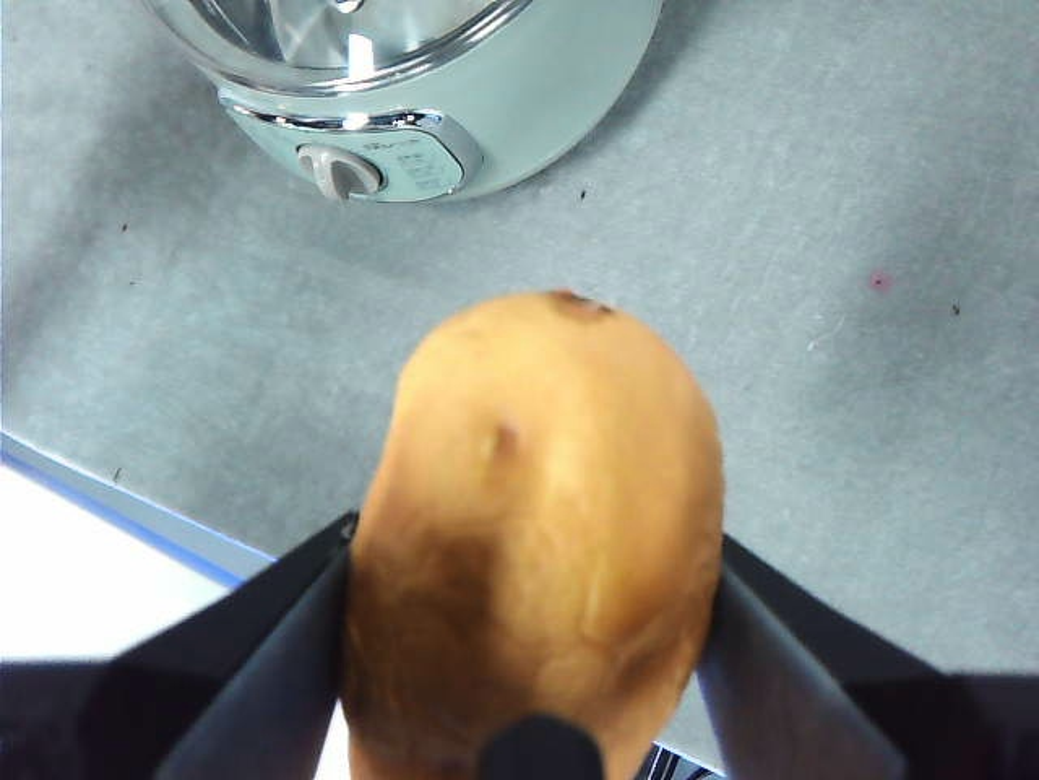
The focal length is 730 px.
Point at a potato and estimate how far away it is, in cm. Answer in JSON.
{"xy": [536, 537], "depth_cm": 8.6}
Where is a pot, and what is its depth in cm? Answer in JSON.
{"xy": [487, 96], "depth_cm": 32.0}
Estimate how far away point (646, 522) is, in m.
0.089
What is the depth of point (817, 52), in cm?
39.1
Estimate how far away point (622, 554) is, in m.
0.086
